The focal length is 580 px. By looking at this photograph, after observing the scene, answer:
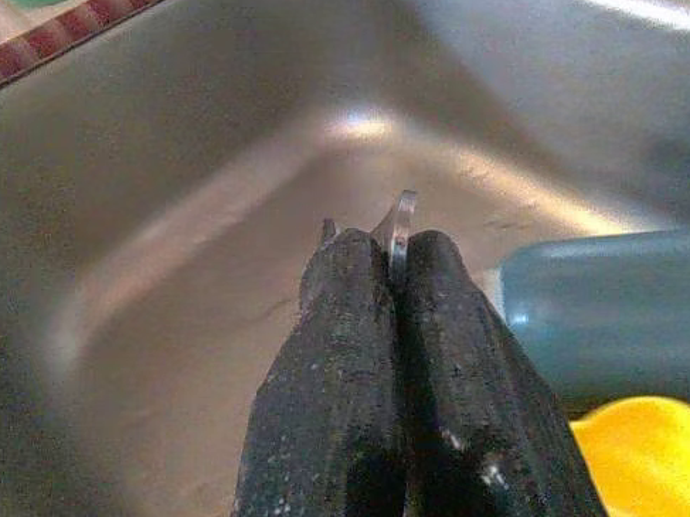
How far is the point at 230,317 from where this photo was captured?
0.361m

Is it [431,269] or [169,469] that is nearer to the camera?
[431,269]

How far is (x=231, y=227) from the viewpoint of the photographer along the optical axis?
0.400 m

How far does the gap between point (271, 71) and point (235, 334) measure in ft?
0.587

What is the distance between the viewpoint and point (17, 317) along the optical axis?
33.4 cm

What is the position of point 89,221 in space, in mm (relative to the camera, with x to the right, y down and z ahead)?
(-157, -23, 349)

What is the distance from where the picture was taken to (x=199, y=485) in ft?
0.991

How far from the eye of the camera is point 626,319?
0.764 ft

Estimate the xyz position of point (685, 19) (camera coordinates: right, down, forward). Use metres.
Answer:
(0.137, -0.096, 0.222)

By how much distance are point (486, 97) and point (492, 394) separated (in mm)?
310

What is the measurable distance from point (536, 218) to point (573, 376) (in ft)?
0.441

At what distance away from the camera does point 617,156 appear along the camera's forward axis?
29.9 centimetres

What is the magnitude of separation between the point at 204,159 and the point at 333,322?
0.341 metres

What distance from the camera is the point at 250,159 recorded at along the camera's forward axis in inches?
16.07

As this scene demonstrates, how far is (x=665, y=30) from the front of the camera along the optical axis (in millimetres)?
231

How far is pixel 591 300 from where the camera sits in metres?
0.241

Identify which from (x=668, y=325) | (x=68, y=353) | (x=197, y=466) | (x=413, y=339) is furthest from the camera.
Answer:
(x=68, y=353)

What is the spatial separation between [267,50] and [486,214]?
18.2 centimetres

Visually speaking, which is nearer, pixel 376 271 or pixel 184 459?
pixel 376 271

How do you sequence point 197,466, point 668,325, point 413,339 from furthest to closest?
point 197,466
point 668,325
point 413,339

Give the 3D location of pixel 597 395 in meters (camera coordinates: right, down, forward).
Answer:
(0.106, 0.058, 0.241)

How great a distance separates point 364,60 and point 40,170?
0.214 m
